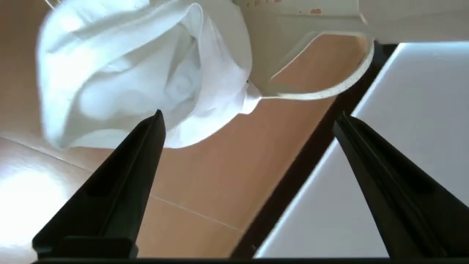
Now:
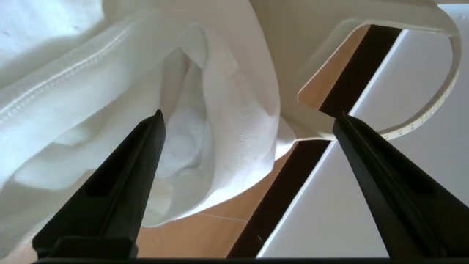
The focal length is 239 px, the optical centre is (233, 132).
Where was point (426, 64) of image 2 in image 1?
[410, 88]
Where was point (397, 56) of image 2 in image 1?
[387, 82]
